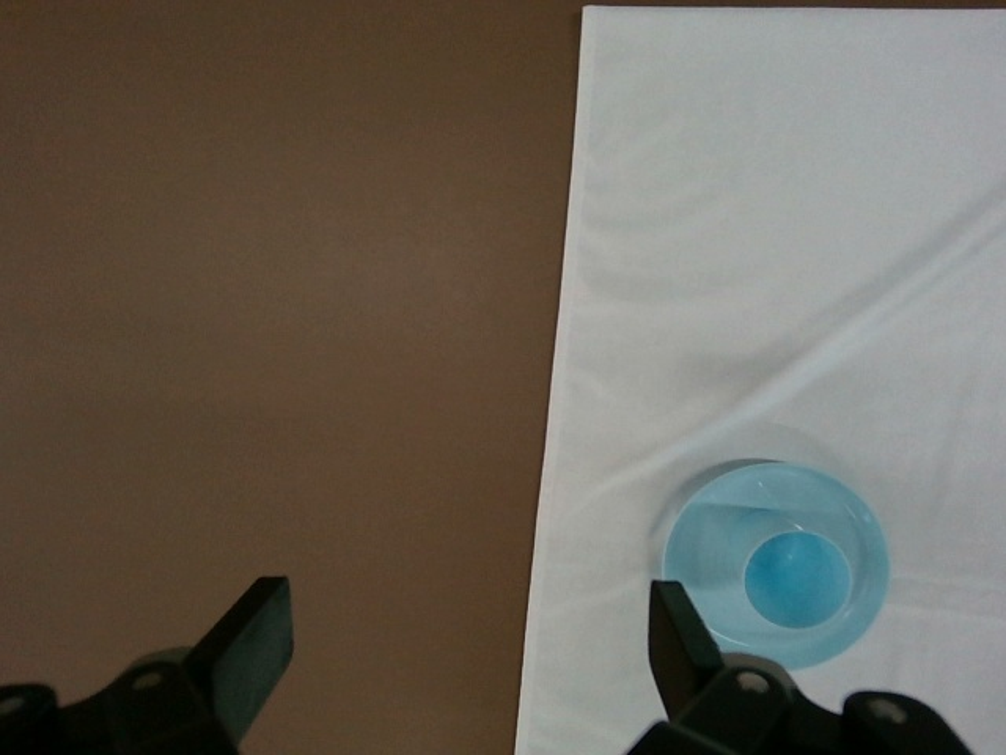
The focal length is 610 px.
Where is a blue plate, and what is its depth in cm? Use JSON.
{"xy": [698, 545], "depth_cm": 52.8}
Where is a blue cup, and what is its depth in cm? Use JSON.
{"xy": [793, 578], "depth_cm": 50.4}
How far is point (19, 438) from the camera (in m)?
0.60
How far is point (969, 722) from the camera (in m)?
0.52
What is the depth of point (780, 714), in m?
0.10
